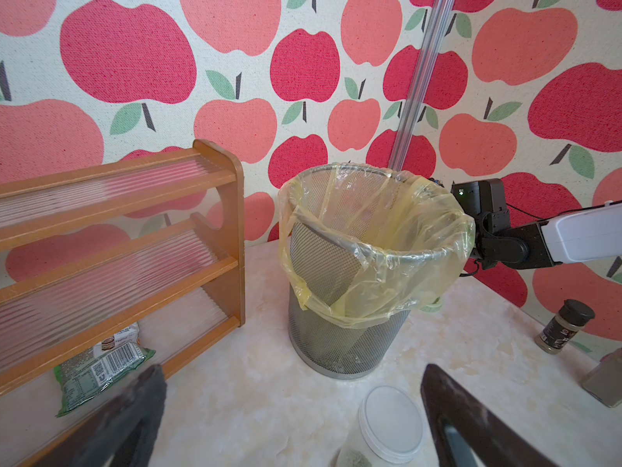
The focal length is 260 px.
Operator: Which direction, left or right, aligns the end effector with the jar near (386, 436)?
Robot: right
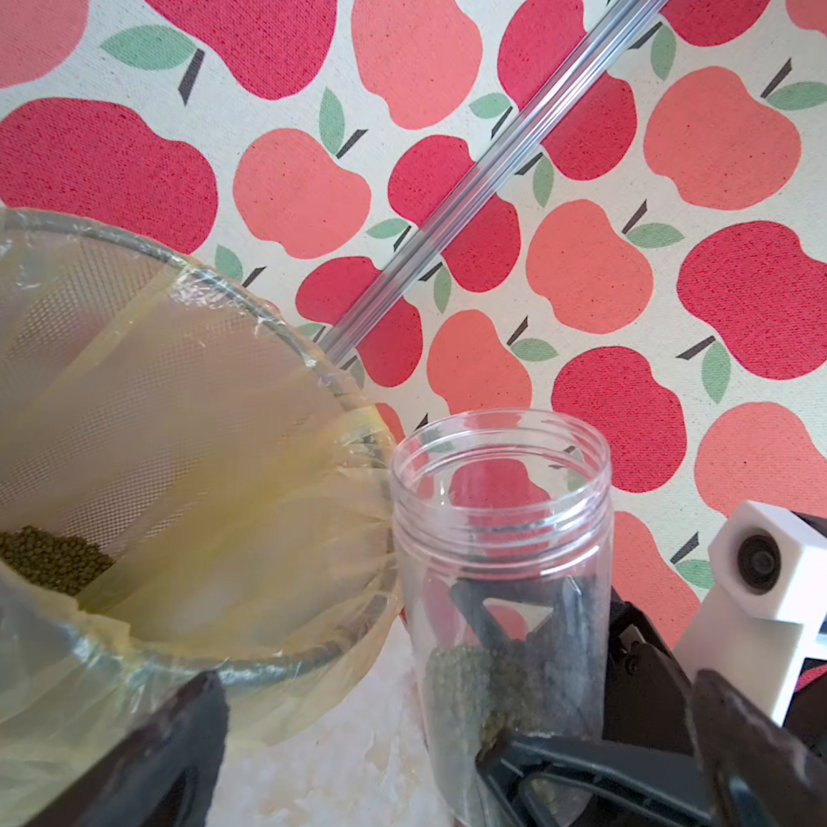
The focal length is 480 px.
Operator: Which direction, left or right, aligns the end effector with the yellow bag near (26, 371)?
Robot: left
